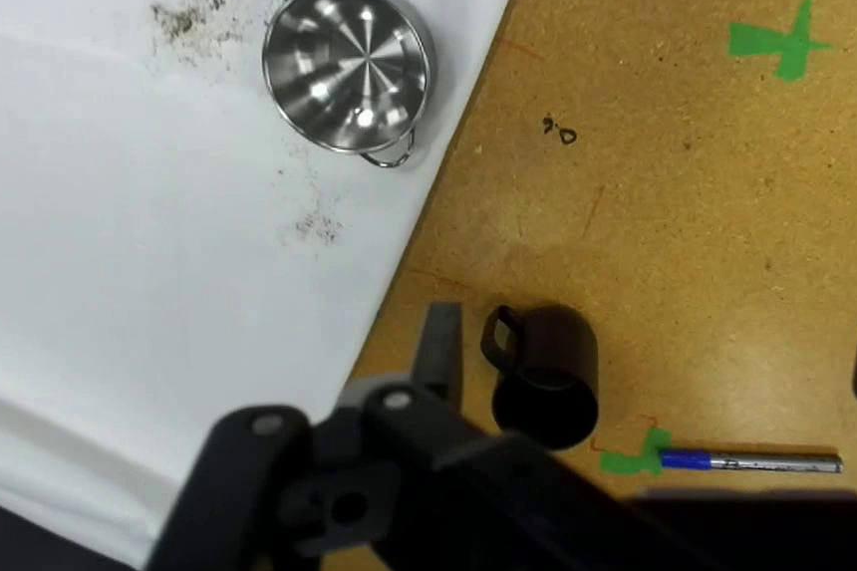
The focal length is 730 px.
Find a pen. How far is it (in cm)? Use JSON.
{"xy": [767, 462], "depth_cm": 67.8}
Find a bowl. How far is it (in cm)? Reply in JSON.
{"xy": [349, 69], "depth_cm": 52.0}
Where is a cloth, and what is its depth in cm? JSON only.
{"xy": [91, 178], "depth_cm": 61.7}
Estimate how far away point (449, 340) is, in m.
0.143
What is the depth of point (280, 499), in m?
0.097
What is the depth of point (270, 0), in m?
0.537
